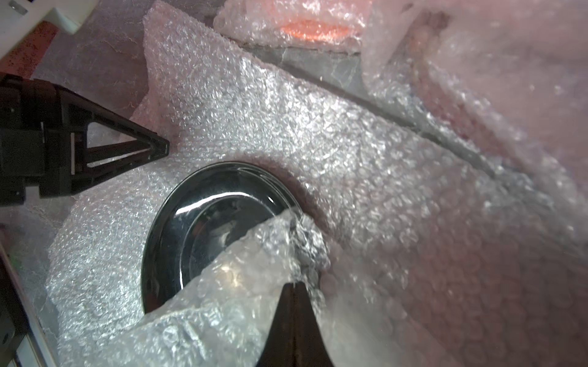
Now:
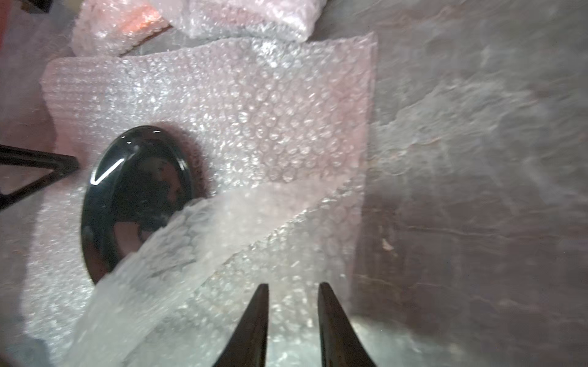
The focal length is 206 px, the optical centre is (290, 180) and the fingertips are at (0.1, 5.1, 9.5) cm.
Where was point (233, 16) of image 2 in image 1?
[465, 128]
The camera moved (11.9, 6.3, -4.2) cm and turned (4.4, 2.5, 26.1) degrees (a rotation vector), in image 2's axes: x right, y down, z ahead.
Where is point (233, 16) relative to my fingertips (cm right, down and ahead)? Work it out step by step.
In image 1: (465, 128)
Lens distortion: small
With the camera's turn undone = (465, 128) rotated by (-4.4, -2.5, -26.1) degrees = (411, 80)
Disparity in x = 411 - 233 = 178 px
Pixels from centre = 411 - 290 = 121 px
Depth = (focal length · move right - pixels from centre · move ahead) / disparity = (206 · 11.9 - 121 · (-4.2)) / 178 = (2451.4 - (-508.2)) / 178 = 2959.6 / 178 = 16.6 cm
Right of the camera ≈ -4.6 cm
Down from the camera ≈ -12.3 cm
Offset = (right, down, depth) - fingertips = (-4.6, -12.3, 16.6) - (0.1, 5.1, 9.5) = (-4.7, -17.4, 7.1) cm
Would the fingertips close on that exact spot? no
